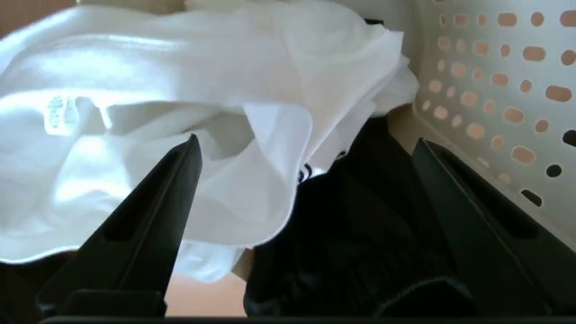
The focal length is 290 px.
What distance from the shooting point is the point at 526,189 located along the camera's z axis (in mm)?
306

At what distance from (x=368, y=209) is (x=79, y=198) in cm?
21.1

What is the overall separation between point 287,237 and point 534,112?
11.52 inches

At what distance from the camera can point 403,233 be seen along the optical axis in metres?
0.228

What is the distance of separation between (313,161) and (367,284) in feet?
0.343

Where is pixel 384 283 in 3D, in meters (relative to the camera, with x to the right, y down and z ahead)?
(0.068, 0.083, 0.202)

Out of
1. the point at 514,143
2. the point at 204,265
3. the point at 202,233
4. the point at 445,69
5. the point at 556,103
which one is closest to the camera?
the point at 202,233

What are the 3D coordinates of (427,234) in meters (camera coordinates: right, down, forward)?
(0.108, 0.055, 0.224)

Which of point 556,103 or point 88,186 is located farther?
point 556,103

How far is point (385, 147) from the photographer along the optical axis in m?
0.346

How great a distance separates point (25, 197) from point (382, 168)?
285 mm

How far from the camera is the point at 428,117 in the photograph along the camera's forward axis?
0.444 m

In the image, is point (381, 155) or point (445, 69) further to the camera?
point (445, 69)

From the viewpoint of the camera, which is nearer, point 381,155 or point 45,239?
point 45,239

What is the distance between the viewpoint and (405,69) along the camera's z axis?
451 mm

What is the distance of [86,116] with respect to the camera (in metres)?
0.176

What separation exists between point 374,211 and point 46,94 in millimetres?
240

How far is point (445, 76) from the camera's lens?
16.51 inches

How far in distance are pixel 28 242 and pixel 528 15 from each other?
454mm

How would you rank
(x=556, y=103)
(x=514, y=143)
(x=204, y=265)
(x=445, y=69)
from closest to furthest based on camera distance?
(x=204, y=265), (x=556, y=103), (x=514, y=143), (x=445, y=69)

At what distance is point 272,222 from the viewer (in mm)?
167

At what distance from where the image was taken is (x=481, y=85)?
366mm

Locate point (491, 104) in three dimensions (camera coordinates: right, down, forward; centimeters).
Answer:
(24.9, -7.1, 35.3)
